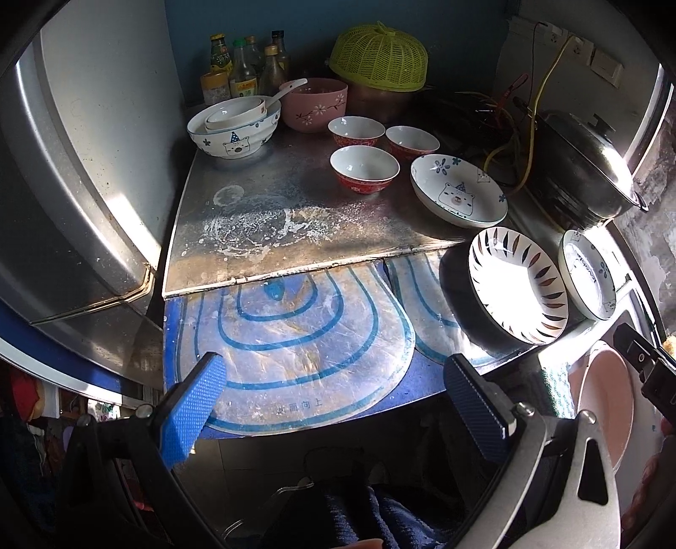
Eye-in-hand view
### how far is it the bear bowl at (235,133) to the pink bowl at (314,104)
Reply in plain English.
About 171 mm, straight-line.

### depth check: the bear bowl at (235,133) vs the pink bowl at (314,104), which is farther
Reply in plain English.
The pink bowl is deeper.

### Tell me: point (203,380) or point (521,273), which is nearer the camera? Reply in plain English.
Point (203,380), I think.

